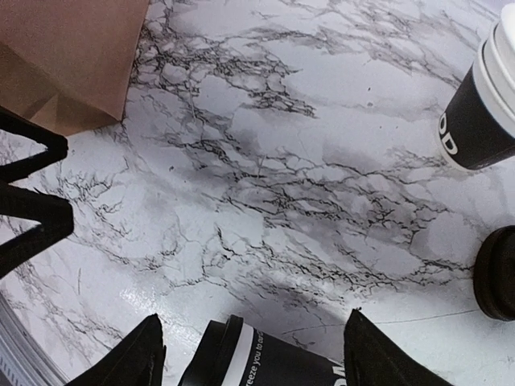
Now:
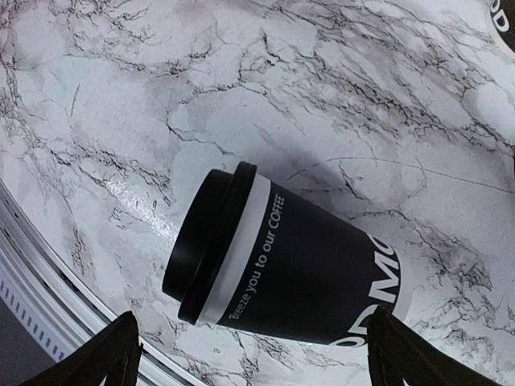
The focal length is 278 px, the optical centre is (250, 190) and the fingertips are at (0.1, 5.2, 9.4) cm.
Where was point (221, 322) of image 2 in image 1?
out of view
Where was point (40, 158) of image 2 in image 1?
[60, 323]
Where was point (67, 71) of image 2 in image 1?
[68, 253]
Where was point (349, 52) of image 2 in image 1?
[294, 235]
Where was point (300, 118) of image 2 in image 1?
[256, 303]
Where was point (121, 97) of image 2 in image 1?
[115, 285]
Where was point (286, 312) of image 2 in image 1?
out of view
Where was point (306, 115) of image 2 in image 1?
[260, 300]
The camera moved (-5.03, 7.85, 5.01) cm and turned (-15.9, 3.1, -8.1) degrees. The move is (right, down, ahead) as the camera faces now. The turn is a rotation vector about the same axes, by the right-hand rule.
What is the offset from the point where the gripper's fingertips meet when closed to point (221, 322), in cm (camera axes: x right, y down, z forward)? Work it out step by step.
Match in image 1: out of view, so can't triangulate
Depth ≈ 10.9 cm
Right of the camera ≈ -1.2 cm
Down from the camera ≈ 5.6 cm
Offset = (right, down, depth) − fingertips = (-1.2, 5.6, 10.9) − (0.1, 5.2, 9.4) = (-1.3, 0.4, 1.5) cm
If I closed now, would that point be between the fingertips? maybe
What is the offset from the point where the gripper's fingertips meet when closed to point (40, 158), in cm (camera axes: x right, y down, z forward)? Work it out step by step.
Match in image 1: (60, 323)
Lens distortion: too large to triangulate
Depth ≈ 20.4 cm
Right of the camera ≈ -19.3 cm
Down from the camera ≈ -3.0 cm
Offset = (right, down, depth) − fingertips = (-19.3, -3.0, 20.4) − (0.1, 5.2, 9.4) = (-19.4, -8.2, 11.0) cm
If I closed now, would that point be between the fingertips? no
